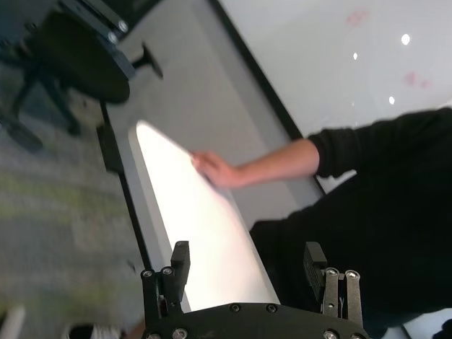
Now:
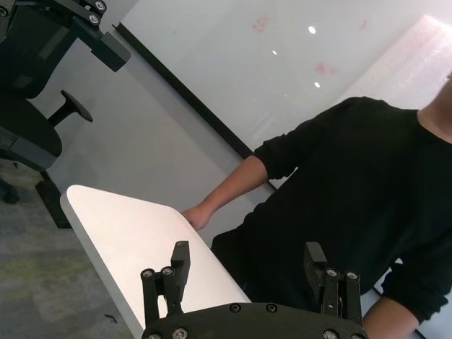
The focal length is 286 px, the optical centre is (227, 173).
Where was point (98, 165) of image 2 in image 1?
[156, 122]
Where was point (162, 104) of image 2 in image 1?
[231, 78]
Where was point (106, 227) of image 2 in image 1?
[163, 173]
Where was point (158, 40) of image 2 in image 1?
[245, 13]
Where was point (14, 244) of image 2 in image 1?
[67, 173]
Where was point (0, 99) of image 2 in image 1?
[88, 37]
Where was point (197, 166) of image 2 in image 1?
[249, 148]
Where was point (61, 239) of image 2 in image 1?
[106, 182]
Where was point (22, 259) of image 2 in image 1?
[71, 188]
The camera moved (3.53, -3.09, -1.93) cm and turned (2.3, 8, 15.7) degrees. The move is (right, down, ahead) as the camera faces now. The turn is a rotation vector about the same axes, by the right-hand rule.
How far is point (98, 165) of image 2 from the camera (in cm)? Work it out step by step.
Match in image 1: (156, 122)
Lens distortion: small
Without the rotation = (156, 122) rotated by (-2.3, -8, -15.7) degrees = (102, 159)
Shift in y = 159 − 165 = -6 px, too small to triangulate
Depth by eye ≈ 169.2 cm
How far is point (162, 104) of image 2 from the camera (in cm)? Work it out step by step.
Match in image 1: (231, 78)
Lens distortion: small
Without the rotation = (231, 78) rotated by (-2.3, -8, -15.7) degrees = (167, 97)
Shift in y = 97 − 104 = -7 px, too small to triangulate
Depth by eye ≈ 160.1 cm
